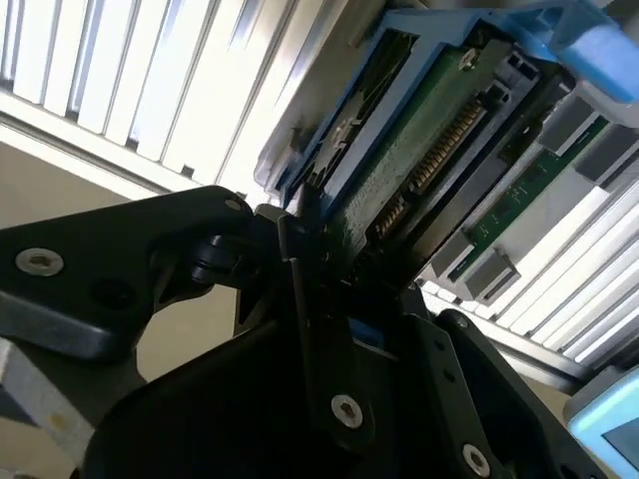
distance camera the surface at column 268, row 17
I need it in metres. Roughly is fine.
It's roughly 0.23 m from the lens.

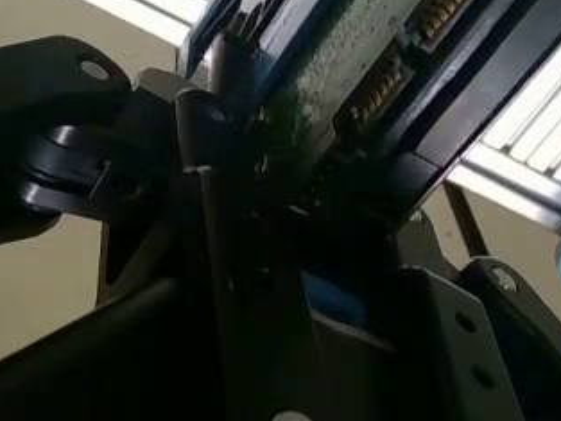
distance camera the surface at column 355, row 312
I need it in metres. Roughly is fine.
It's roughly 0.12 m from the lens.

